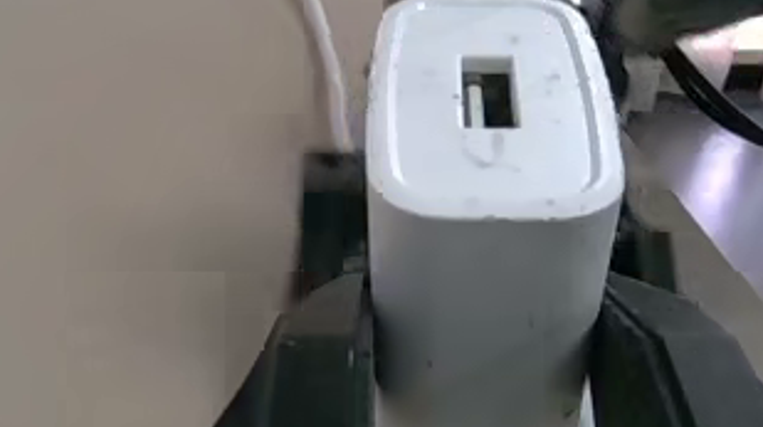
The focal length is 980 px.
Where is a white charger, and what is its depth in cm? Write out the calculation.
Position in the image: (495, 164)
Edge pixels: (371, 252), (608, 252)
Size in the image = 608 - 371 = 237 px
Real size ~ 2.1 cm
Depth = focal length * real size / size in the image = 980 * 2.1 / 237 = 8.7 cm
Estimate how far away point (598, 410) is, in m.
0.094
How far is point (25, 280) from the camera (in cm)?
24.9
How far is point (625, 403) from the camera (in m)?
0.086
